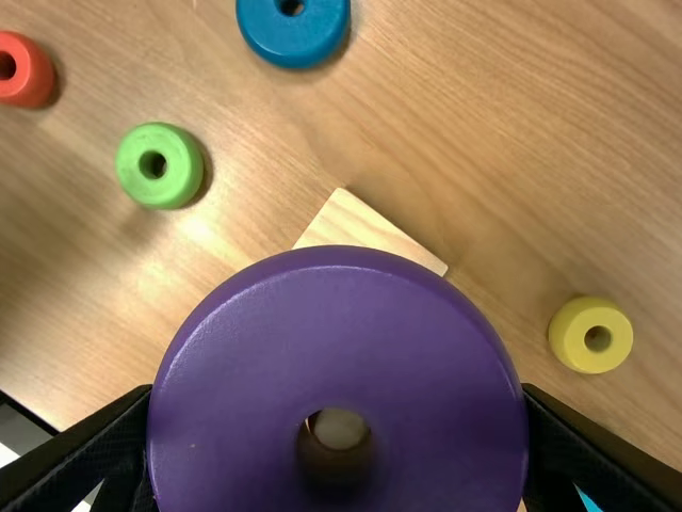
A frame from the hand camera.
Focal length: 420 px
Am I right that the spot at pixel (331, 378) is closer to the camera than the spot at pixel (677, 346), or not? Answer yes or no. Yes.
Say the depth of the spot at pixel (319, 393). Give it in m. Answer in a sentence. From the viewpoint of this photo, the spot at pixel (319, 393) is 0.076 m away.
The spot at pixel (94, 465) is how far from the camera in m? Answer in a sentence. From the lens, the spot at pixel (94, 465) is about 0.064 m away.
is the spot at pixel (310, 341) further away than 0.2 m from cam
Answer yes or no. No.
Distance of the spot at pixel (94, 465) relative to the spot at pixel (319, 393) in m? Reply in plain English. Straight-line distance, the spot at pixel (319, 393) to the spot at pixel (94, 465): 0.038 m.
